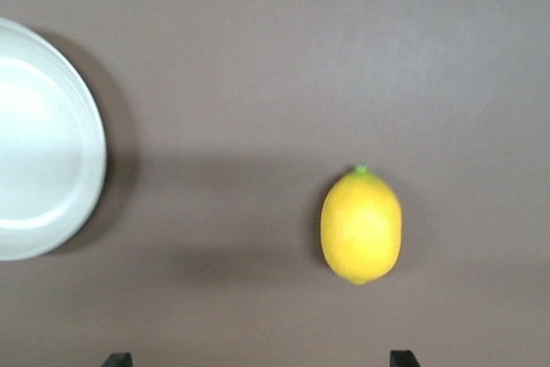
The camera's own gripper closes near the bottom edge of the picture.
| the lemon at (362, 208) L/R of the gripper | right |
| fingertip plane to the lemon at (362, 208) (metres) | 0.152 |
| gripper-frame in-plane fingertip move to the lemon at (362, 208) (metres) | 0.063 to the right, then 0.035 up |
